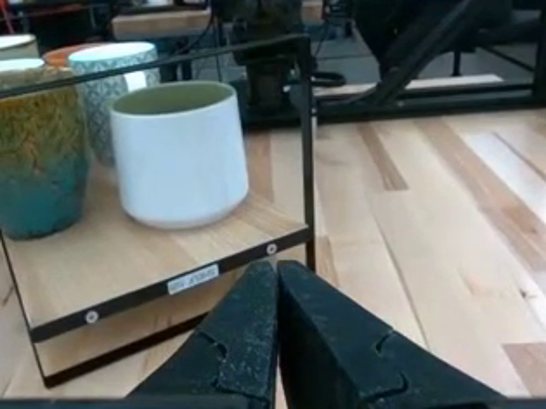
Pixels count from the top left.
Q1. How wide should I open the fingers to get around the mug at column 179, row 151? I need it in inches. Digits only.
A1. 3.8

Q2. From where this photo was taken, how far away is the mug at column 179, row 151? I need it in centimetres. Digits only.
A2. 38.9

